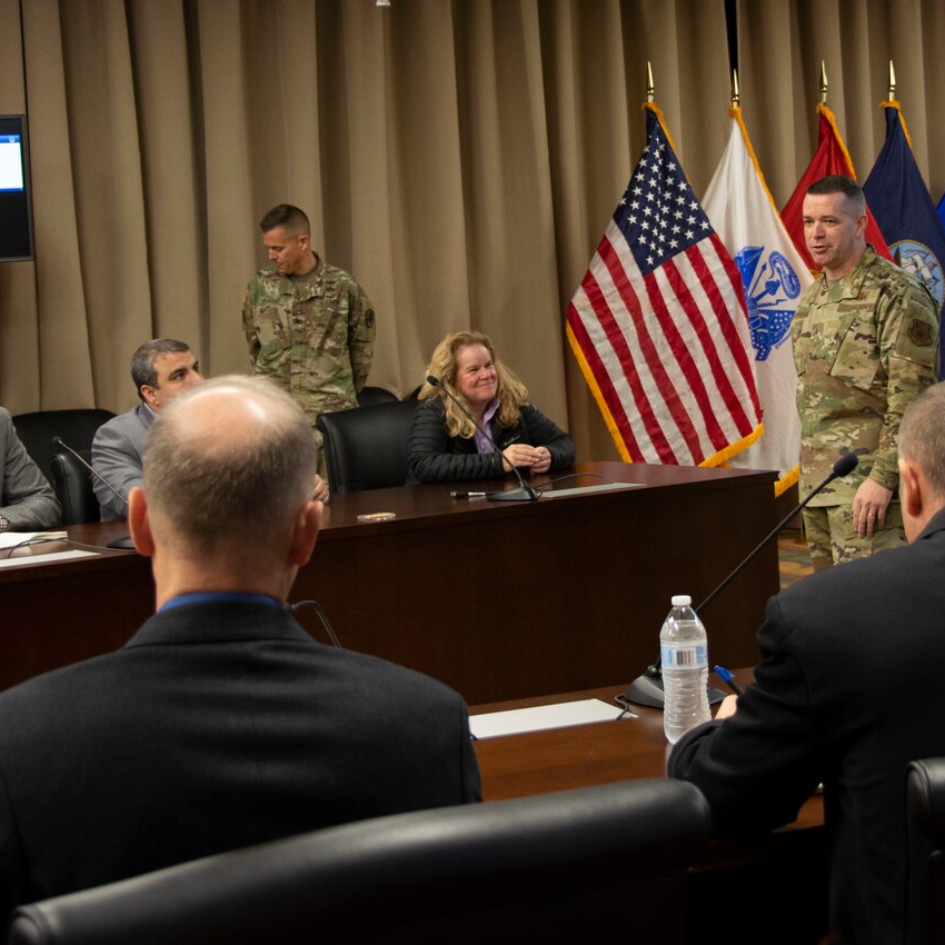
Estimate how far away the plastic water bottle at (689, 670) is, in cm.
233.8
